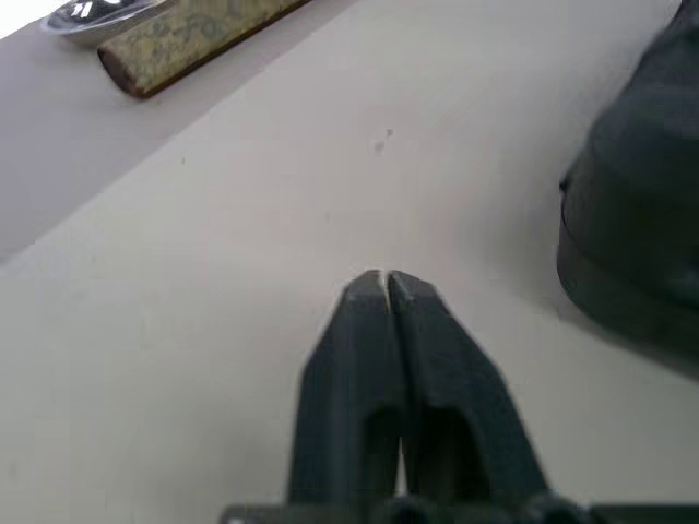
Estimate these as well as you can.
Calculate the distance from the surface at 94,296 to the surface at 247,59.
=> 213 mm.
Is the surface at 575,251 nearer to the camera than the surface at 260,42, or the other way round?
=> The surface at 575,251.
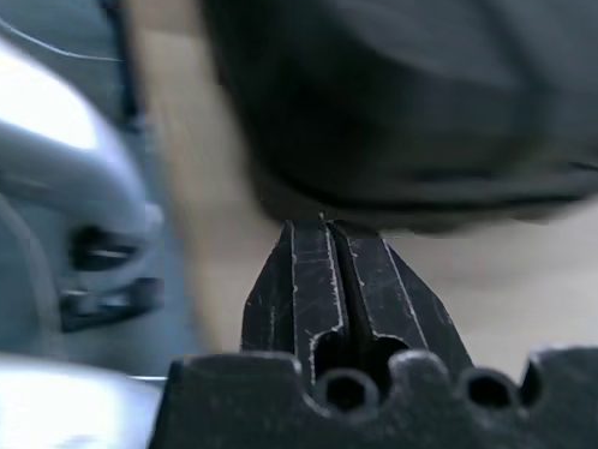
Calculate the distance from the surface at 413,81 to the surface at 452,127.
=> 18 mm.
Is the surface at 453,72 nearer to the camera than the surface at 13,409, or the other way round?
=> The surface at 453,72.
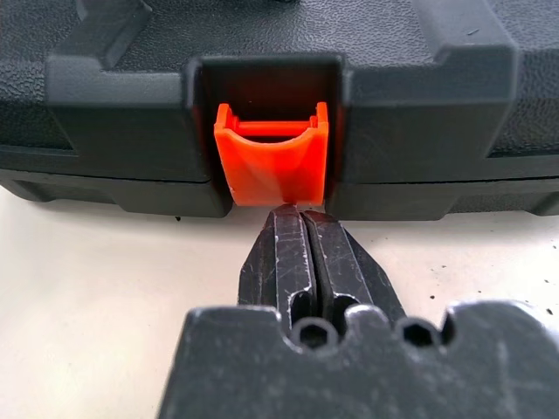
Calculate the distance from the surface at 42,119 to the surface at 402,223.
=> 117 mm.
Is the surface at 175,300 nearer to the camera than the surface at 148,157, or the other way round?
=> The surface at 148,157.
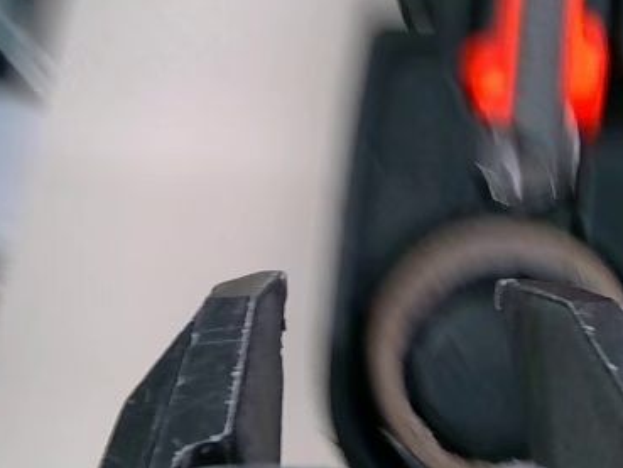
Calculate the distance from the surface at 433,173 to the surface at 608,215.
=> 37 mm.
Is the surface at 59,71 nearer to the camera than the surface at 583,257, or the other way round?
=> The surface at 583,257.
